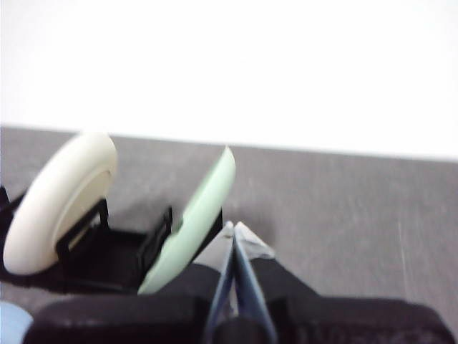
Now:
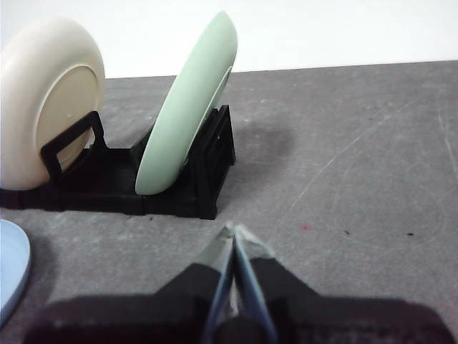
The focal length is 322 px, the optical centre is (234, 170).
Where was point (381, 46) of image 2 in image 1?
[357, 140]
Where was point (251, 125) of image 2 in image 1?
[239, 212]
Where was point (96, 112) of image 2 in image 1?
[104, 200]
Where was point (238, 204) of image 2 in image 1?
hidden
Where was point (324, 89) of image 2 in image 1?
[305, 177]
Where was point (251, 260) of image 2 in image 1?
on the gripper
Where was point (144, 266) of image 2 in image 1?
out of view
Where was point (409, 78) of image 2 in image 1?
[379, 175]
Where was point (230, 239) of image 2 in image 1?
on the gripper
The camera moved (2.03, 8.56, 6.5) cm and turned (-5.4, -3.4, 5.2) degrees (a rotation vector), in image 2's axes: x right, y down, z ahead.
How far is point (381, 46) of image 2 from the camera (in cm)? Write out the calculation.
Same point in image 1: (357, 140)
Lens distortion: small
Without the rotation = (357, 140) rotated by (5.4, 3.4, -5.2) degrees = (377, 95)
Shift in y = 95 − 46 = 49 px
Pixels from centre = 95 − 170 = -75 px
Depth = (focal length × move down − pixels from centre × move ahead) / shift = (322 × 8.56 − (-75) × 6.5) / 49 = (2756.32 − (-487.5)) / 49 = 3243.82 / 49 = 66.2 cm
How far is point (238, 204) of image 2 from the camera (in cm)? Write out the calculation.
Same point in image 1: hidden, so can't triangulate
Depth ≈ 34.4 cm
